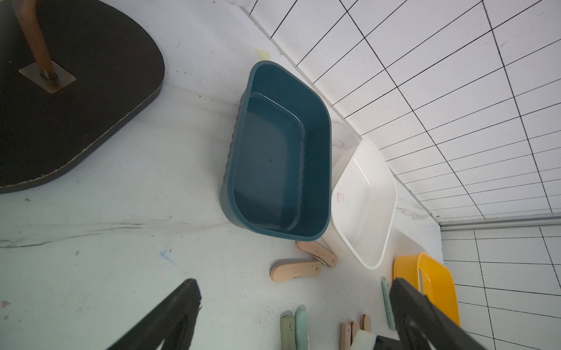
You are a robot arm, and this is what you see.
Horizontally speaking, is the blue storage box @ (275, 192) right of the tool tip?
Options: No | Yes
No
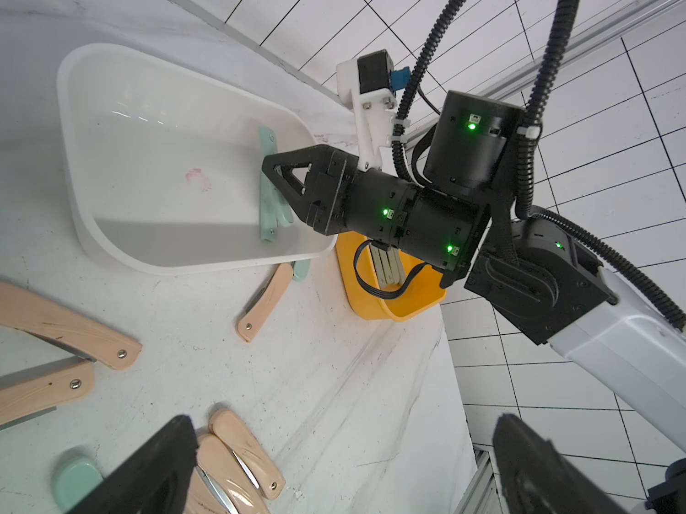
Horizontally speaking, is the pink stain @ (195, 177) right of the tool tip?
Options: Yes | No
No
